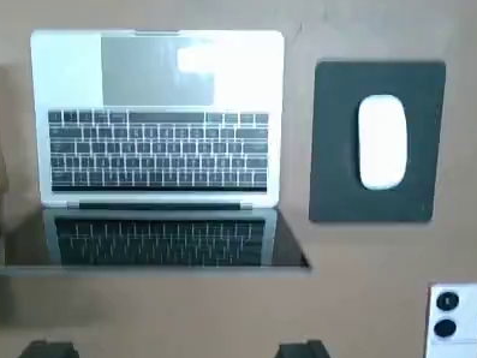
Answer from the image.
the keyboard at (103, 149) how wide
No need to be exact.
0.10m
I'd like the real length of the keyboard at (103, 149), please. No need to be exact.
0.27m
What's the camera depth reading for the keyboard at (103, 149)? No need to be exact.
0.58m
